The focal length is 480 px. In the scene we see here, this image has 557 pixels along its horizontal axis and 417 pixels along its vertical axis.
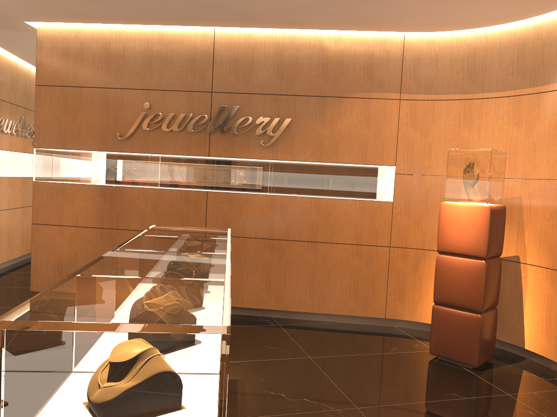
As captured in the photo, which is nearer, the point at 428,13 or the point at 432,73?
the point at 428,13

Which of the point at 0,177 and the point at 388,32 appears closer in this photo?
the point at 388,32

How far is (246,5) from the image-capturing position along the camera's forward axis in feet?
15.5

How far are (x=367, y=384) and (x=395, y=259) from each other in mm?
1892

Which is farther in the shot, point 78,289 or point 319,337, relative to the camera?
point 319,337

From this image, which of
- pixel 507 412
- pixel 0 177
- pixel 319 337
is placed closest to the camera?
pixel 507 412

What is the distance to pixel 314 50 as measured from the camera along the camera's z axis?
5.45m

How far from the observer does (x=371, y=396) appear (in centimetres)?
370

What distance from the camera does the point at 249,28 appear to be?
5502 mm

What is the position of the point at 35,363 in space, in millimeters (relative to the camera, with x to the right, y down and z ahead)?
(-623, 398, 1237)

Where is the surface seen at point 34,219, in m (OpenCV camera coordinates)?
(-2.96, 0.14, 5.85)

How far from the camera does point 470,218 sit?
171 inches

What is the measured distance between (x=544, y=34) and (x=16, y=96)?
291 inches

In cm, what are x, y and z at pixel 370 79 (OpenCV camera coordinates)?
(103, -146, 541)

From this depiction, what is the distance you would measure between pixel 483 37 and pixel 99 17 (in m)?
4.15

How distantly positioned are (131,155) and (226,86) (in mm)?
1381

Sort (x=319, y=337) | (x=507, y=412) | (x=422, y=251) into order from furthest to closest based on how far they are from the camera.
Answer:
1. (x=422, y=251)
2. (x=319, y=337)
3. (x=507, y=412)

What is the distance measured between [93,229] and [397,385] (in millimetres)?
3880

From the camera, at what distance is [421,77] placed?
535 centimetres

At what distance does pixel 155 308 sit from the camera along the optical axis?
1405mm

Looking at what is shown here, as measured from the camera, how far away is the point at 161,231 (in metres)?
3.31

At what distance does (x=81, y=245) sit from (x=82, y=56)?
2.25 meters

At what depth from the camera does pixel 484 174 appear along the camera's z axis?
4.29 m
